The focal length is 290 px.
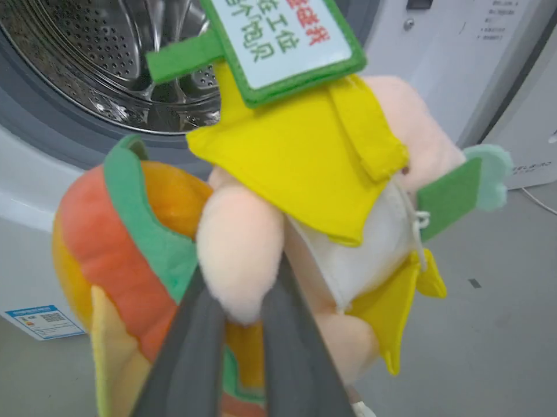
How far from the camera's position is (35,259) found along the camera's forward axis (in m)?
0.298

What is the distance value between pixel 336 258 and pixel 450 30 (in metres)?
0.269

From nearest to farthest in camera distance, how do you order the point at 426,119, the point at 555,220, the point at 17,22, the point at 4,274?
the point at 426,119 → the point at 17,22 → the point at 4,274 → the point at 555,220

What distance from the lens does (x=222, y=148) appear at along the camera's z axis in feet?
0.263

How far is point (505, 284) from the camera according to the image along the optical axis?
0.612 m

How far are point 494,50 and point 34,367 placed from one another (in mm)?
754

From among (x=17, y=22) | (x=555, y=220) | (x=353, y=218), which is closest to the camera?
(x=353, y=218)

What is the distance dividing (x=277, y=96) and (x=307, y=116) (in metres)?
0.011

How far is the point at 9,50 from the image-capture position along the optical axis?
0.748 ft

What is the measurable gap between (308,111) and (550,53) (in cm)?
65.3

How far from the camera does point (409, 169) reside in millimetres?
96

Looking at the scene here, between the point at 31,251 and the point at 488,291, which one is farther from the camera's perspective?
the point at 488,291

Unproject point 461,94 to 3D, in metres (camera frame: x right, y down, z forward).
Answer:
(0.182, -0.114, 0.295)

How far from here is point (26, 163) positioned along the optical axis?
24.0 cm

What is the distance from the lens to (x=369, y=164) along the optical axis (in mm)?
83

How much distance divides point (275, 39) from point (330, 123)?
0.094 ft

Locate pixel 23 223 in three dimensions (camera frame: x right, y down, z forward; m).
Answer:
(-0.261, 0.016, 0.261)

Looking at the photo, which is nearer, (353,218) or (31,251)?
(353,218)

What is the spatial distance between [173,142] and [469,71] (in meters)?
0.319

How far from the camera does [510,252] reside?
672 millimetres

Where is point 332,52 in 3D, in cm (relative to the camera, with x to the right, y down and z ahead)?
(1.5, -4.4, 8.0)

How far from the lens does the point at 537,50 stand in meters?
0.510
